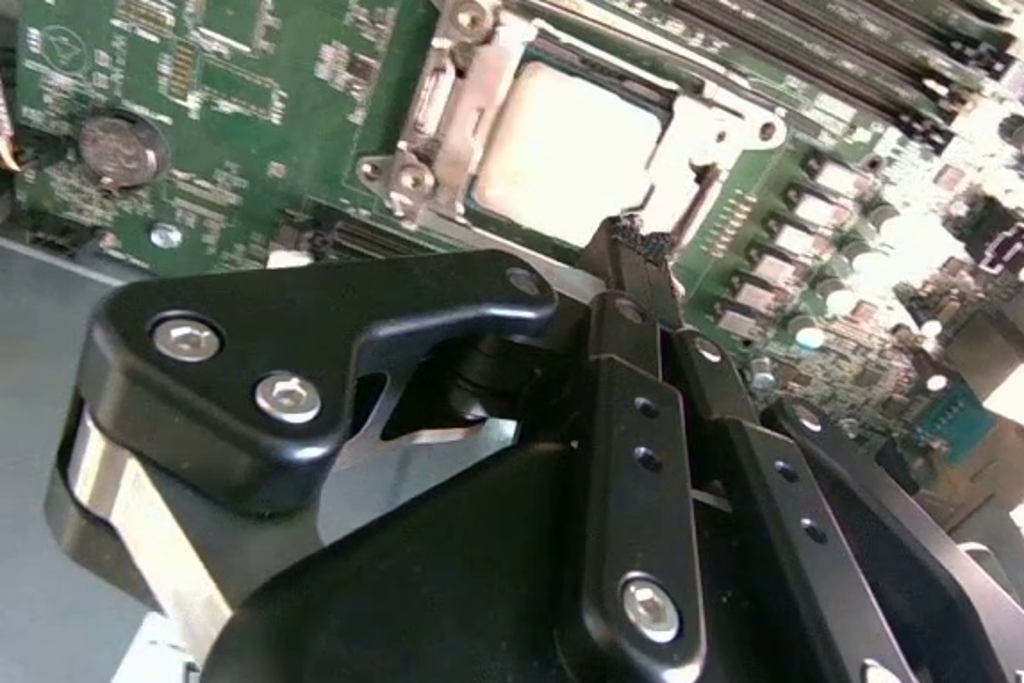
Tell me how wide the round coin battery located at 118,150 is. 2.4 centimetres
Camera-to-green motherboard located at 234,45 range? 18.3 centimetres
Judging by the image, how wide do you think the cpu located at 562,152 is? 4.3 centimetres
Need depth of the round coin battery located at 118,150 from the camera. 19.3 centimetres
